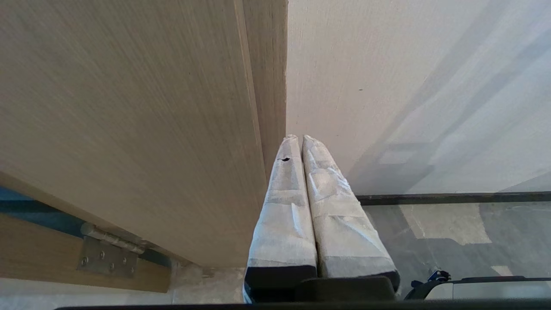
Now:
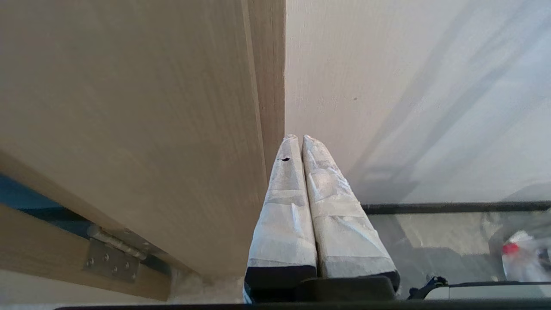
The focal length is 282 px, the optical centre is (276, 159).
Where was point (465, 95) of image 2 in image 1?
[477, 85]
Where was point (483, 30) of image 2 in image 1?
[503, 14]
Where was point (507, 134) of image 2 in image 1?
[519, 125]
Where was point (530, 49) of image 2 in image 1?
out of view
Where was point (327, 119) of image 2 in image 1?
[330, 110]
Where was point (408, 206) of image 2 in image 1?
[410, 196]
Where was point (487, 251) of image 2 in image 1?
[489, 242]
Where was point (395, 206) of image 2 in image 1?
[398, 197]
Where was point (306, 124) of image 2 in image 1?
[308, 115]
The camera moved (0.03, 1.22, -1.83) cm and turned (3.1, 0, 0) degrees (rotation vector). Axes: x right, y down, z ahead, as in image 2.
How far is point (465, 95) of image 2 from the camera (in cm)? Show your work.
In image 1: (477, 85)
Lens distortion: small
With the camera's turn undone = (477, 85) rotated by (-3.1, 0, 0) degrees = (474, 101)
Parallax in x = 474 - 465 = 9 px, too small to triangulate
Estimated depth ≈ 38.5 cm
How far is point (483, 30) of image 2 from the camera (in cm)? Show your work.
In image 1: (503, 14)
Lens distortion: small
With the camera's turn undone = (503, 14) rotated by (-3.1, 0, 0) degrees = (497, 33)
Parallax in x = 497 - 483 = 14 px
Pixels from centre = 497 - 276 = 221 px
Depth = (focal length × move right - pixels from centre × move ahead) / parallax = (282 × 0.03 - 221 × (-1.83)) / 14 = (8.46 - (-404.43)) / 14 = 412.89 / 14 = 29.5 cm
